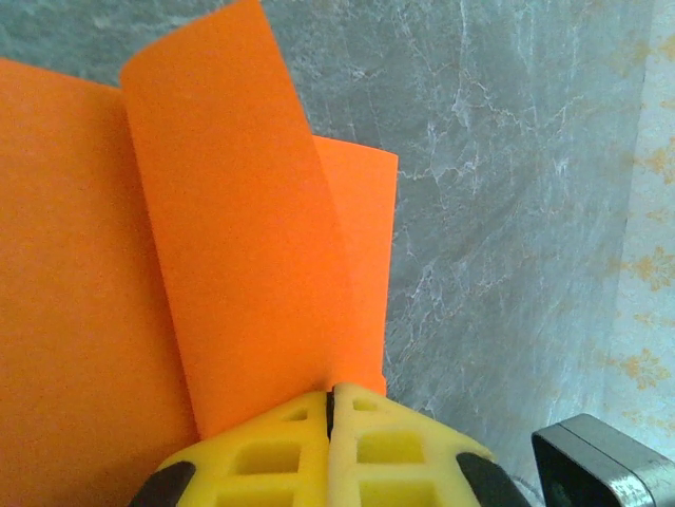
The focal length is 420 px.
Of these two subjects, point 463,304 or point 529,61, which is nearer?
point 463,304

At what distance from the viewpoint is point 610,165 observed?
37.4cm

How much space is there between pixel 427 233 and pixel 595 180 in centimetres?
26.9

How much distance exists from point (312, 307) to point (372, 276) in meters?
0.030

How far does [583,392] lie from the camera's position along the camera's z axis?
40.6 cm

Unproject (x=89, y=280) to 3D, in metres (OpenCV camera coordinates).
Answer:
(-0.033, 0.004, 0.056)

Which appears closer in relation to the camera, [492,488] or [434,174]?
[492,488]

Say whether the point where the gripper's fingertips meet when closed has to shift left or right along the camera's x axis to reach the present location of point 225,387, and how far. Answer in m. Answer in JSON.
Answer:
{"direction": "left", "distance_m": 0.020}

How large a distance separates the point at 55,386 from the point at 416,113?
0.336 ft

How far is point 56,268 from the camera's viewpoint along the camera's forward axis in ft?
0.174

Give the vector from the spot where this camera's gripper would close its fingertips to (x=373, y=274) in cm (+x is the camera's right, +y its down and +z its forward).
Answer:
(0.9, -3.0, 1.3)

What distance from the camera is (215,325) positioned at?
6.8 centimetres

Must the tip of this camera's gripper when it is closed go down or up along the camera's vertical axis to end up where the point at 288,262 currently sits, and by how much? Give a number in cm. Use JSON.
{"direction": "up", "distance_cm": 3.3}

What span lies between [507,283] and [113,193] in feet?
0.577

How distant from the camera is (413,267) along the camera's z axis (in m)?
0.124

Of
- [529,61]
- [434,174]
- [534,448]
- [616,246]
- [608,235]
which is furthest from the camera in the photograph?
[616,246]

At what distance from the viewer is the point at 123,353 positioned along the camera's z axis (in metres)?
0.061

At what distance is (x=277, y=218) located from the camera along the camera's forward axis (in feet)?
0.234

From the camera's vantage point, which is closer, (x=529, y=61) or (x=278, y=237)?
(x=278, y=237)

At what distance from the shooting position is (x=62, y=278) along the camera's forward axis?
0.176 ft

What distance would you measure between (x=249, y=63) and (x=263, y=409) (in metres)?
0.059

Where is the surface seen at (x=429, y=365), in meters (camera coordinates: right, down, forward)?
(0.033, 0.038, 0.140)

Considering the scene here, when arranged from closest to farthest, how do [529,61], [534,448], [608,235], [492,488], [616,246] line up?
[492,488], [534,448], [529,61], [608,235], [616,246]

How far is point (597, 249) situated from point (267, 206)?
1.285 ft

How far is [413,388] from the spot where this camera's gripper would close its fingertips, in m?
0.048

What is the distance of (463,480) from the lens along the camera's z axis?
5.6cm

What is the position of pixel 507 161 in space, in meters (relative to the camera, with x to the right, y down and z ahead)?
(0.074, -0.039, 0.173)
